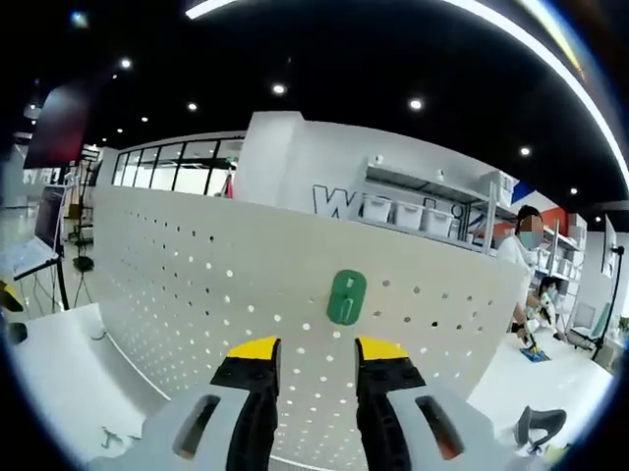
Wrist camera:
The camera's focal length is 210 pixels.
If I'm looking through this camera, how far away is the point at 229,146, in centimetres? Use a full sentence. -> The estimated depth of the point at 229,146 from the camera is 329.0 cm.
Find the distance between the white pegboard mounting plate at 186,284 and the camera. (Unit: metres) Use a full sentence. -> Along the camera's viewing axis, the white pegboard mounting plate at 186,284 is 0.186 m out.
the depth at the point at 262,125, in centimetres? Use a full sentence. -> In camera coordinates, the point at 262,125 has a depth of 244.4 cm.
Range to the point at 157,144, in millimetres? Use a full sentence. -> The z-distance from the camera to the point at 157,144 is 3665 mm.
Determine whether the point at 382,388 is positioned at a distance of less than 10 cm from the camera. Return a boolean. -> true
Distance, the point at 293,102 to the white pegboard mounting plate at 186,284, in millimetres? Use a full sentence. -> The estimated distance from the white pegboard mounting plate at 186,284 to the point at 293,102 is 3124 mm.
